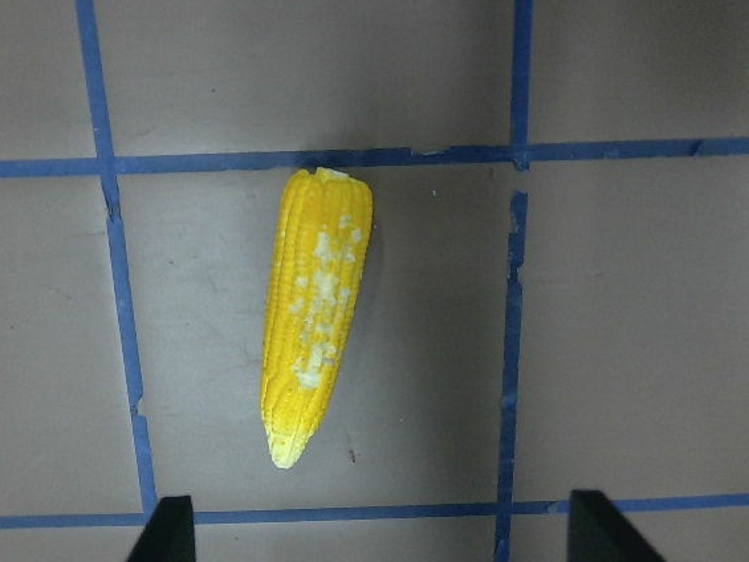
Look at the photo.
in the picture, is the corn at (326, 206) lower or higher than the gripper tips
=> In the picture, the corn at (326, 206) appears higher than the gripper tips.
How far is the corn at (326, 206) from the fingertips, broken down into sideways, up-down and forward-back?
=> To bring the fingertips to the corn at (326, 206), the gripper must move 1 centimeter to the left, 8 centimeters up and 15 centimeters forward.
